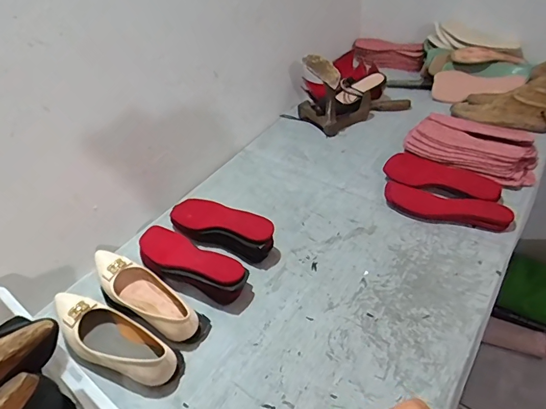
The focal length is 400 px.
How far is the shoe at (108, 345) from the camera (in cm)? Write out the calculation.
Opposite edges: (55, 307), (177, 369)
Real size across the line of sight ≈ 22.2 cm
Size in pixels = sqrt((177 - 55)^2 + (369 - 307)^2) = 137 px
Depth = focal length * real size / size in pixels = 400 * 22.2 / 137 = 64.8 cm
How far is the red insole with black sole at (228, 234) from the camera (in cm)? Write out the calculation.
Opposite edges: (173, 207), (272, 247)
Real size across the line of sight ≈ 22.4 cm
Size in pixels = sqrt((272 - 173)^2 + (247 - 207)^2) = 107 px
Depth = focal length * real size / size in pixels = 400 * 22.4 / 107 = 83.7 cm
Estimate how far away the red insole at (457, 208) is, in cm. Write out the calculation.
Opposite edges: (384, 194), (513, 222)
Real size across the line of sight ≈ 27.6 cm
Size in pixels = sqrt((513 - 384)^2 + (222 - 194)^2) = 132 px
Depth = focal length * real size / size in pixels = 400 * 27.6 / 132 = 83.6 cm
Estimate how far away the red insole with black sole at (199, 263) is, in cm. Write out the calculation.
Opposite edges: (139, 241), (242, 289)
Real size across the line of sight ≈ 21.7 cm
Size in pixels = sqrt((242 - 139)^2 + (289 - 241)^2) = 114 px
Depth = focal length * real size / size in pixels = 400 * 21.7 / 114 = 76.1 cm
